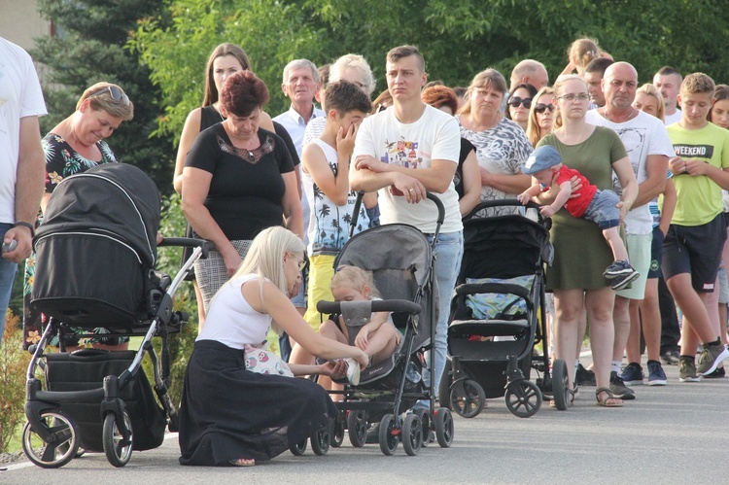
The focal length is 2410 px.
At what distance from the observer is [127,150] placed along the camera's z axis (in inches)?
2361

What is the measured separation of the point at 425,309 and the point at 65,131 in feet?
8.00

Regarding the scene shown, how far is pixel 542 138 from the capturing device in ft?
57.7

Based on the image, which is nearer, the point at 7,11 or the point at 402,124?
the point at 402,124

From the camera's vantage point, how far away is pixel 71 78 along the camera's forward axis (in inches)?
2399

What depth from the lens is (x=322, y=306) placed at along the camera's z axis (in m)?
13.4

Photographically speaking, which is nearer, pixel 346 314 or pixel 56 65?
pixel 346 314

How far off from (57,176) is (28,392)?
7.99ft

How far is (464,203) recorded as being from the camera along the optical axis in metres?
16.5

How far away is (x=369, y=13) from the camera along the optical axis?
4541 cm

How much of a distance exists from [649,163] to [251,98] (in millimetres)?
5602

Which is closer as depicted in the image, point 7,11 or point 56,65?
point 56,65

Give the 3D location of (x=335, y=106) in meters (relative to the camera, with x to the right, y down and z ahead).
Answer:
(-0.18, -0.83, 14.76)

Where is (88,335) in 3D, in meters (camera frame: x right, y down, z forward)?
(-1.50, 0.51, 13.12)

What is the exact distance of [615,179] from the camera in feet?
60.6

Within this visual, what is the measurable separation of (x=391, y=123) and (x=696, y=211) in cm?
662

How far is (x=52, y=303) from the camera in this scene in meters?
12.1

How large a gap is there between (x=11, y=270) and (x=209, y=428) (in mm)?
1716

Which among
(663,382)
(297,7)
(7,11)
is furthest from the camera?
(7,11)

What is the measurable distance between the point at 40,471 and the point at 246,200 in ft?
9.24

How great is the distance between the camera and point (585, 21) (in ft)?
140

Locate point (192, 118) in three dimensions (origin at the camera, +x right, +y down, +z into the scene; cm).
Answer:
(-112, -81, 1575)

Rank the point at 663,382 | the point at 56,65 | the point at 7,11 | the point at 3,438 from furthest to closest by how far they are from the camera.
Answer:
the point at 7,11, the point at 56,65, the point at 663,382, the point at 3,438
